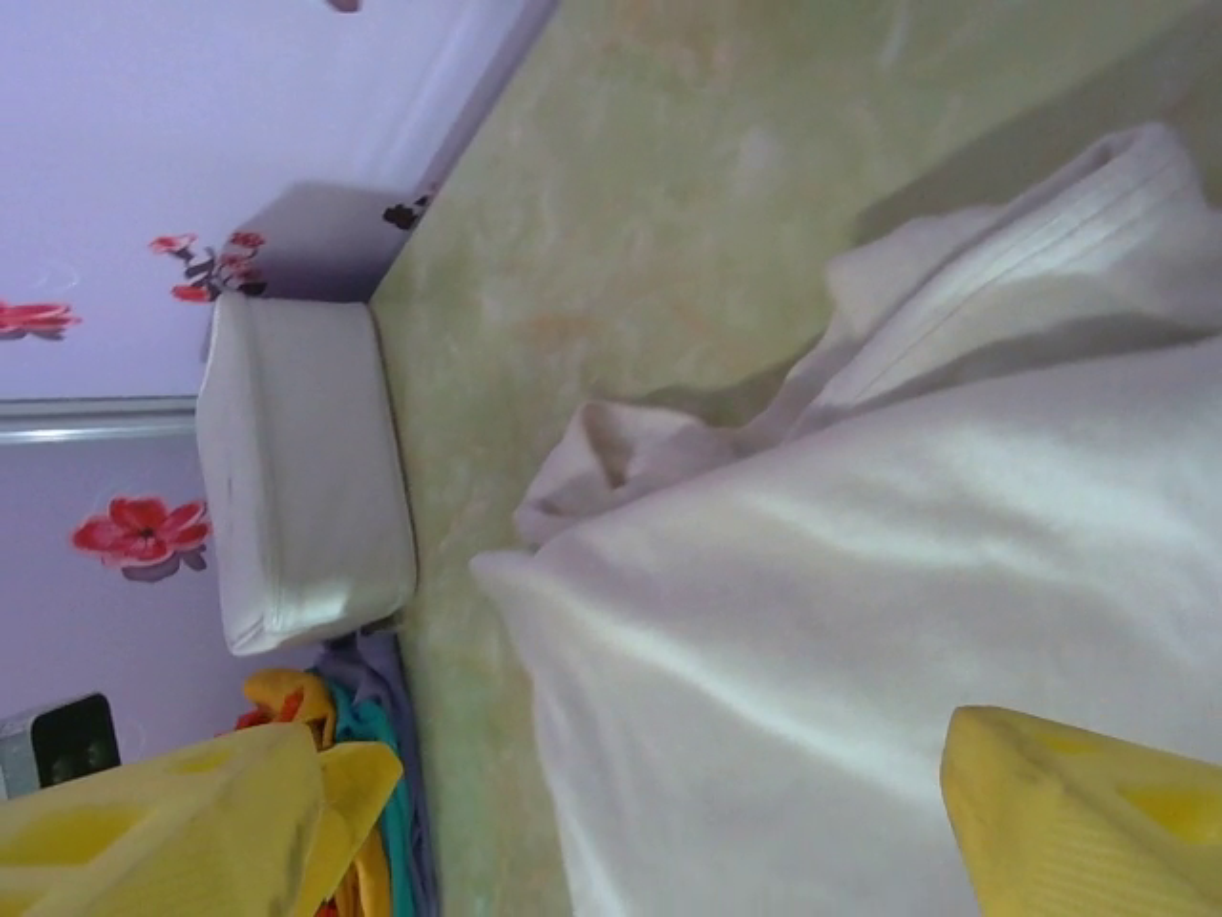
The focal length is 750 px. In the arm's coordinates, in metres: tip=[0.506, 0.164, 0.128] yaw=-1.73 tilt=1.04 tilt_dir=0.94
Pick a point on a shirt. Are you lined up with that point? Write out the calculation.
Shirt: at (860, 633)
Where the gripper would land, going straight down: (1017, 630)
Offset right in the image ≈ -0.032 m
Offset up in the image ≈ -0.005 m
Image right, in the arm's axes = (cos(yaw), sin(yaw)) = (cos(-1.73), sin(-1.73)) = (-0.159, -0.987)
Image up, in the arm's axes = (-sin(yaw), cos(yaw)) = (0.987, -0.159)
Move = offset right × image right + offset up × image up = -0.032 × (-0.159, -0.987) + (-0.005) × (0.987, -0.159) = (0.000, 0.032) m
New position = tip + move = (0.506, 0.164) + (0.000, 0.032) = (0.506, 0.196) m
Distance to move = √(0.000² + 0.032²) = 0.032 m
Lined up (within 0.02 m)? 0.032 ≥ 0.02, so no
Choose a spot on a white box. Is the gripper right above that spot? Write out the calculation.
White box: at (298, 480)
Where the gripper would land, going straight down: (1017, 630)
Offset right in the image ≈ -0.419 m
Offset up in the image ≈ 0.018 m
Image right, in the arm's axes = (cos(yaw), sin(yaw)) = (cos(-1.73), sin(-1.73)) = (-0.159, -0.987)
Image up, in the arm's axes = (-sin(yaw), cos(yaw)) = (0.987, -0.159)
Move = offset right × image right + offset up × image up = -0.419 × (-0.159, -0.987) + 0.018 × (0.987, -0.159) = (0.084, 0.411) m
New position = tip + move = (0.506, 0.164) + (0.084, 0.411) = (0.590, 0.575) m
Distance to move = √(0.084² + 0.411²) = 0.419 m
Lined up (within 0.02 m)? 0.419 ≥ 0.02, so no
